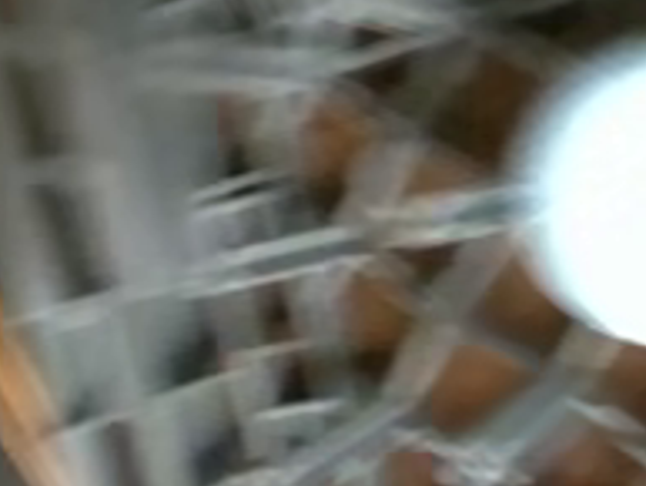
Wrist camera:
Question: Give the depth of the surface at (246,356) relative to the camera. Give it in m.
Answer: ~0.349 m

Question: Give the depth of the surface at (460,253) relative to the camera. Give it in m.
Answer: ~0.320 m

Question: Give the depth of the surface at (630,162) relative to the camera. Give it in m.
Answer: ~0.201 m

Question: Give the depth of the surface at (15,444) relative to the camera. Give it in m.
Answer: ~0.414 m

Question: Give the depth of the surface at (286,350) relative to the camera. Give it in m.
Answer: ~0.345 m

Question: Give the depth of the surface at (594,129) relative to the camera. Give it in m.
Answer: ~0.202 m

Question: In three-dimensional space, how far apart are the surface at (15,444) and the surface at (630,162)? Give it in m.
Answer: ~0.290 m

